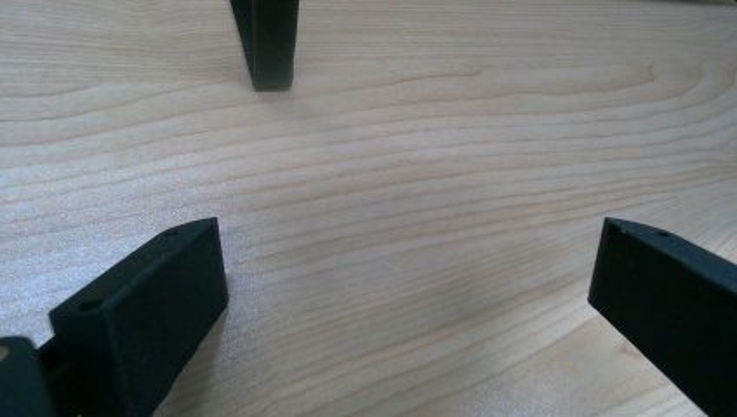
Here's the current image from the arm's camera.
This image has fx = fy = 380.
distance from camera to pixel x=522, y=370 (cm): 11.9
distance from camera to pixel x=265, y=174 (cm): 13.2
pixel x=551, y=141 to pixel x=727, y=178 straight line (cm): 12.1
depth to pixel x=249, y=271 (cm): 11.2
pixel x=551, y=141 camera distance (cm): 18.9
distance pixel x=522, y=370 to pixel x=21, y=266 (cm): 14.5
